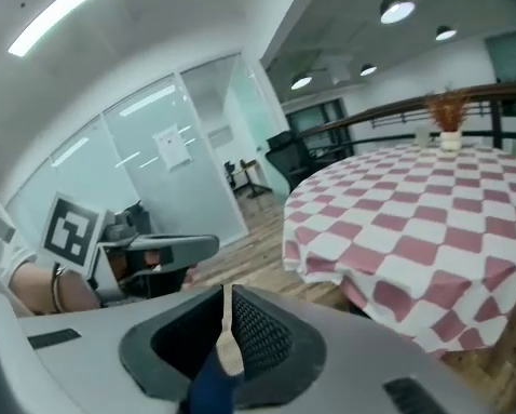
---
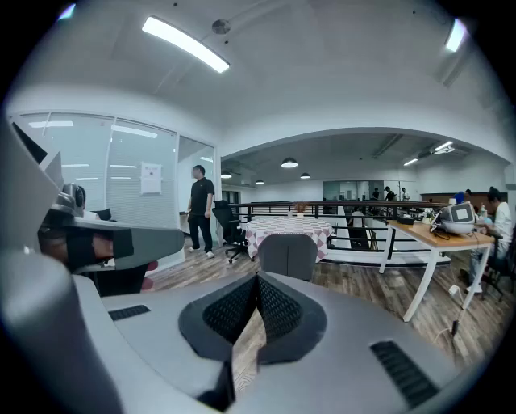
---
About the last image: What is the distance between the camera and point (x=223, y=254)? Approx. 2.32 m.
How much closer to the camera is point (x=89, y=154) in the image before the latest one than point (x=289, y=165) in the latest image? 2.28 m.
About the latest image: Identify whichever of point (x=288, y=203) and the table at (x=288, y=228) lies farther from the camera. Point (x=288, y=203).
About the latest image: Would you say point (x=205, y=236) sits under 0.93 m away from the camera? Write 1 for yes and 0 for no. 0
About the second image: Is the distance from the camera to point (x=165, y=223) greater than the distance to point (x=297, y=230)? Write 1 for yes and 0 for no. 1
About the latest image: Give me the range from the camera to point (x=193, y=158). Approx. 2.96 m.
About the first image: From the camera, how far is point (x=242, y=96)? Approx. 2.37 m.
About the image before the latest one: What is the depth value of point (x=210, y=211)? Approx. 2.06 m.
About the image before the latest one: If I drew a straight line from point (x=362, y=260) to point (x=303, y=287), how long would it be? Approx. 1.00 m.
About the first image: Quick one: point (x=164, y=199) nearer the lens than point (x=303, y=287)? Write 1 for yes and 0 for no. 0
